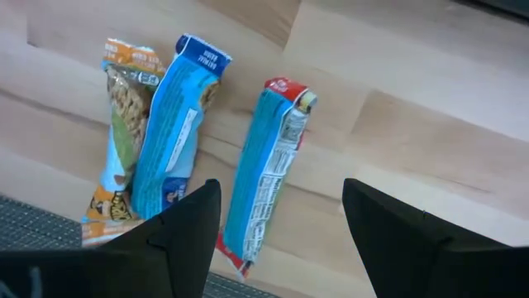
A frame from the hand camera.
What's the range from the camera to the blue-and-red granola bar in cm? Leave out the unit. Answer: 15.5
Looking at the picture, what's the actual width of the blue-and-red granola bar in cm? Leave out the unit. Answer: 2.9
